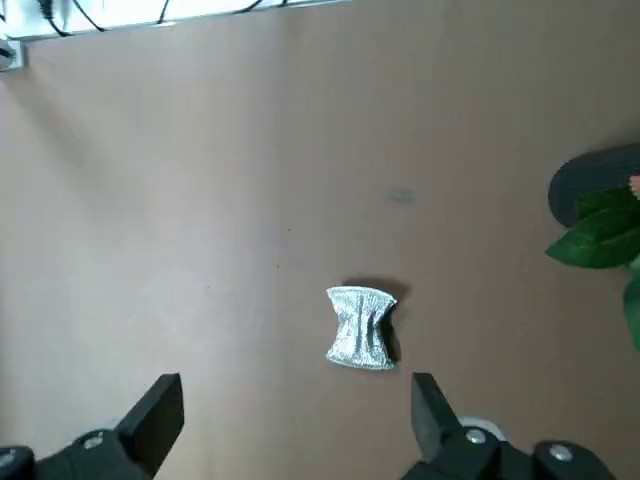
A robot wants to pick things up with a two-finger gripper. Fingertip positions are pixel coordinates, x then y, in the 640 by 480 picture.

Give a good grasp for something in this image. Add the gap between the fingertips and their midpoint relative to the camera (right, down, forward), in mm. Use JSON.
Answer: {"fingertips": [[330, 320], [392, 330]], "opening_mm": 87, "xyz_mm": [55, 117, 540]}

